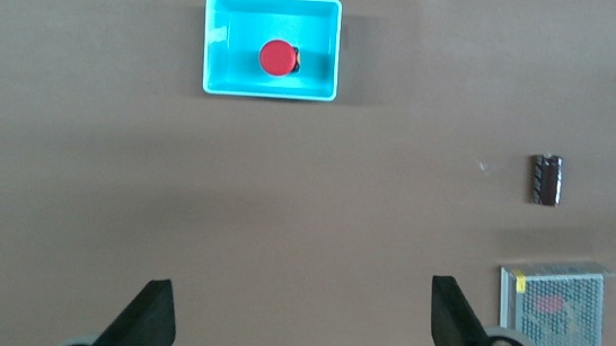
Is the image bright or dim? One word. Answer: Dim
How far apart are the red button near (x=276, y=58) and the cyan box near (x=222, y=40) in real space, point to point? No need to be exact. Answer in a sentence. Answer: In the real scene, the red button near (x=276, y=58) and the cyan box near (x=222, y=40) are separated by 9 cm, point to point.
Width across the red button near (x=276, y=58), please. No need to be exact. Answer in a sentence. Answer: Measured across, the red button near (x=276, y=58) comes to 4 cm.
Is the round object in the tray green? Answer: No, it's red.
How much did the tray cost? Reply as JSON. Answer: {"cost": null, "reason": "can't tell from the photo"}
